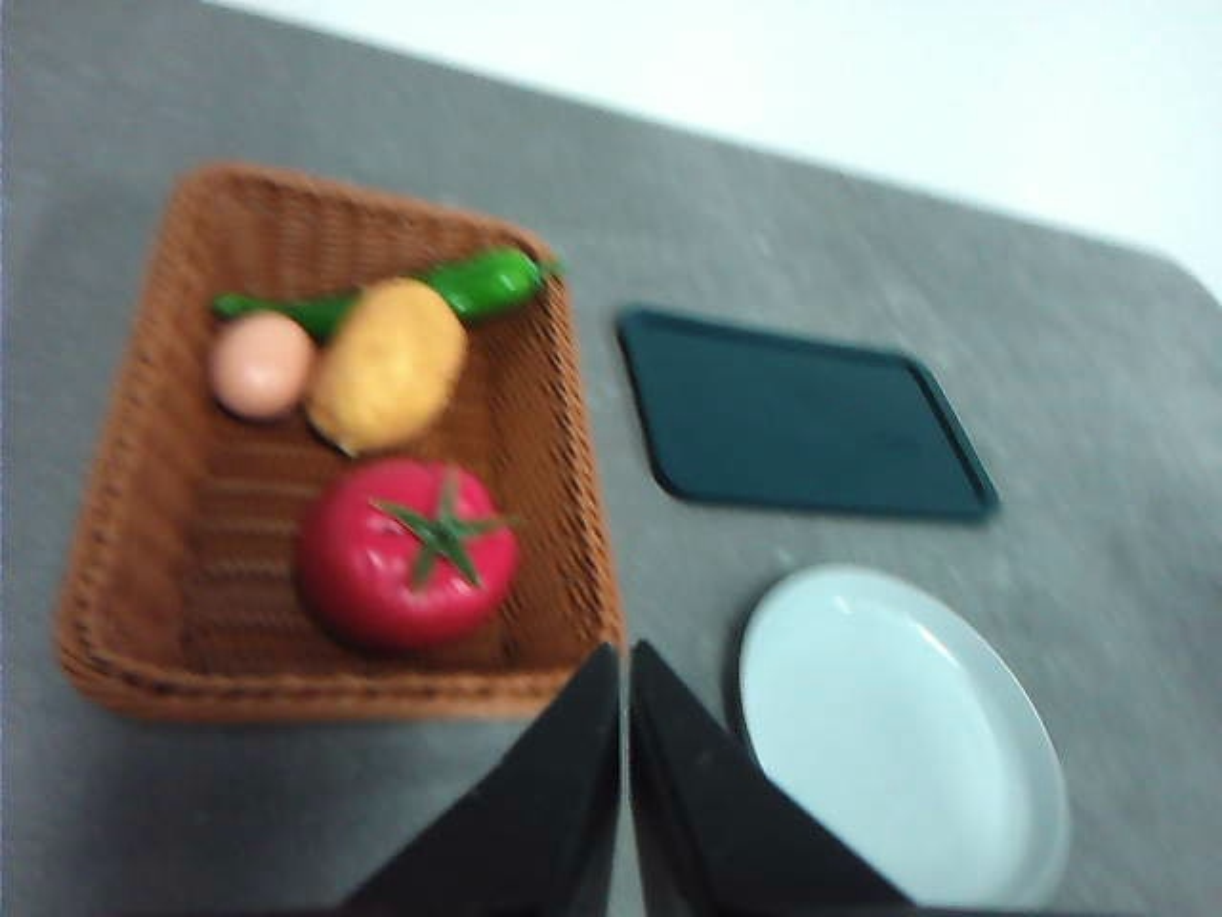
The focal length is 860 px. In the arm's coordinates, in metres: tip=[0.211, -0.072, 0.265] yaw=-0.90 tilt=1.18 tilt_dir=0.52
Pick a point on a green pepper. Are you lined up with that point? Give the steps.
Green pepper: pixel (480, 287)
Where the gripper would land if it went straight down: below the picture
Error right in the picture ≈ -0.021 m
Error up in the picture ≈ 0.322 m
Picture right, in the arm's axes = (cos(yaw), sin(yaw)) = (cos(-0.90), sin(-0.90)) = (0.622, -0.783)
Picture up, in the arm's axes = (-sin(yaw), cos(yaw)) = (0.783, 0.622)
Move = error right × picture right + error up × picture up = -0.021 × (0.622, -0.783) + 0.322 × (0.783, 0.622) = (0.239, 0.217) m
Goal = tip + move = (0.211, -0.072) + (0.239, 0.217) = (0.450, 0.145) m
Distance to move = √(0.239² + 0.217²) = 0.323 m
Lined up (within 0.02 m)? 0.323 ≥ 0.02, so no
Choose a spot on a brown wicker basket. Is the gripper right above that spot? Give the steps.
Brown wicker basket: pixel (115, 554)
Where the gripper would land if it went straight down: below the picture
Error right in the picture ≈ -0.121 m
Error up in the picture ≈ 0.123 m
Picture right, in the arm's axes = (cos(yaw), sin(yaw)) = (cos(-0.90), sin(-0.90)) = (0.622, -0.783)
Picture up, in the arm's axes = (-sin(yaw), cos(yaw)) = (0.783, 0.622)
Move = error right × picture right + error up × picture up = -0.121 × (0.622, -0.783) + 0.123 × (0.783, 0.622) = (0.021, 0.171) m
Goal = tip + move = (0.211, -0.072) + (0.021, 0.171) = (0.232, 0.099) m
Distance to move = √(0.021² + 0.171²) = 0.172 m
Lined up (within 0.02 m)? 0.172 ≥ 0.02, so no
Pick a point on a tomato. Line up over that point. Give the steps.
Tomato: pixel (405, 551)
Where the gripper would land if it went straight down: below the picture
Error right in the picture ≈ -0.028 m
Error up in the picture ≈ 0.141 m
Picture right, in the arm's axes = (cos(yaw), sin(yaw)) = (cos(-0.90), sin(-0.90)) = (0.622, -0.783)
Picture up, in the arm's axes = (-sin(yaw), cos(yaw)) = (0.783, 0.622)
Move = error right × picture right + error up × picture up = -0.028 × (0.622, -0.783) + 0.141 × (0.783, 0.622) = (0.093, 0.110) m
Goal = tip + move = (0.211, -0.072) + (0.093, 0.110) = (0.304, 0.038) m
Distance to move = √(0.093² + 0.110²) = 0.144 m
Already lined up (within 0.02 m)? 0.144 ≥ 0.02, so no
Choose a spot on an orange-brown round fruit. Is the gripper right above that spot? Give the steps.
Orange-brown round fruit: pixel (386, 365)
Where the gripper would land if it went straight down: below the picture
Error right in the picture ≈ -0.054 m
Error up in the picture ≈ 0.236 m
Picture right, in the arm's axes = (cos(yaw), sin(yaw)) = (cos(-0.90), sin(-0.90)) = (0.622, -0.783)
Picture up, in the arm's axes = (-sin(yaw), cos(yaw)) = (0.783, 0.622)
Move = error right × picture right + error up × picture up = -0.054 × (0.622, -0.783) + 0.236 × (0.783, 0.622) = (0.151, 0.189) m
Goal = tip + move = (0.211, -0.072) + (0.151, 0.189) = (0.362, 0.117) m
Distance to move = √(0.151² + 0.189²) = 0.242 m
Lined up (within 0.02 m)? 0.242 ≥ 0.02, so no
